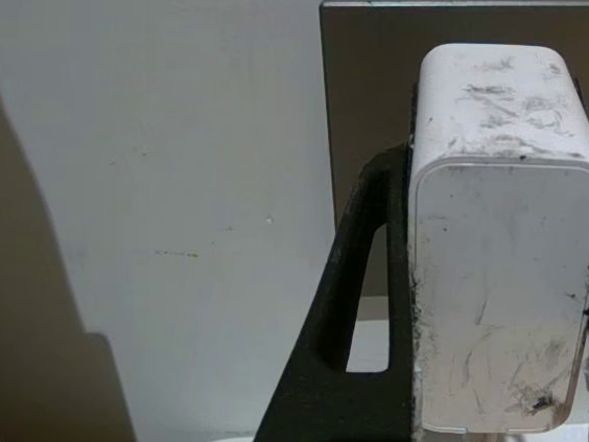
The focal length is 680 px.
How far does the camera sit from the point at (x=182, y=192) in cm? Digits only.
20.4
Answer this for the image: the wall socket at pixel (x=360, y=66) closer to the camera than the point at (x=115, y=120)? Answer yes or no.
Yes
dist the point at (x=78, y=413) to the wall socket at pixel (x=360, y=66) in cm? Digits only.
15.9
